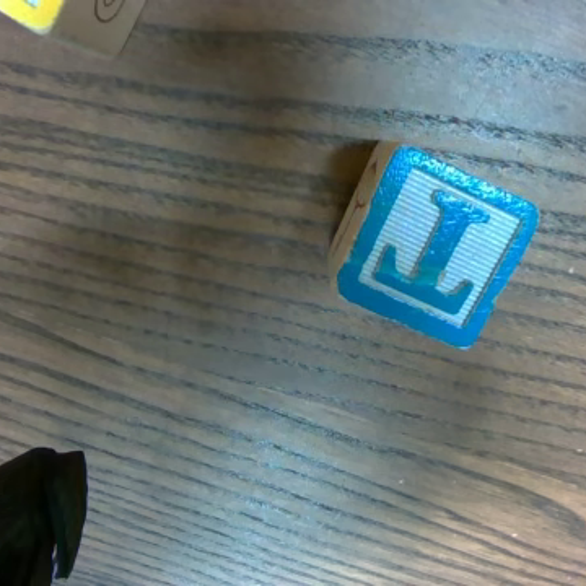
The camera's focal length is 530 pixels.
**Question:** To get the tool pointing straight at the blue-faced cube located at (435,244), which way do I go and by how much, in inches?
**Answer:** 0.8 in right / 1.5 in up

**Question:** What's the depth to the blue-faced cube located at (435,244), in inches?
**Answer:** around 3.7 in

